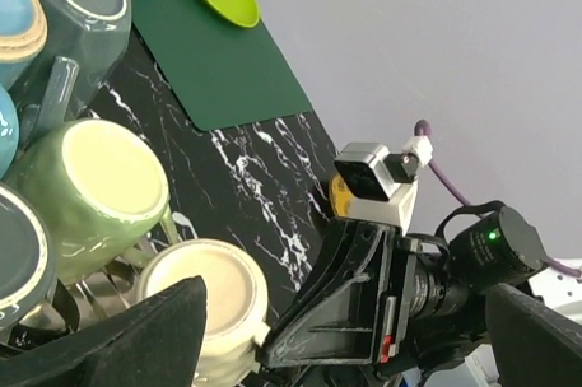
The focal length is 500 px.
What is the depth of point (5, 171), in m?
0.271
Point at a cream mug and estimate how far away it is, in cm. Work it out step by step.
Position in the image: (229, 271)
Edges: (174, 245), (249, 371)
Apparent size = √((249 − 174)² + (371 − 245)²) = 147 px
Physical size ≈ 9.9 cm
Distance from the camera = focal length × physical size ÷ apparent size = 500 × 9.9 ÷ 147 = 33.7 cm
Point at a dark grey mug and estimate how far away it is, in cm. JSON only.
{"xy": [88, 8], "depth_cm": 30.5}
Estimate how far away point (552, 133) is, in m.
0.750
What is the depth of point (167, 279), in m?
0.307
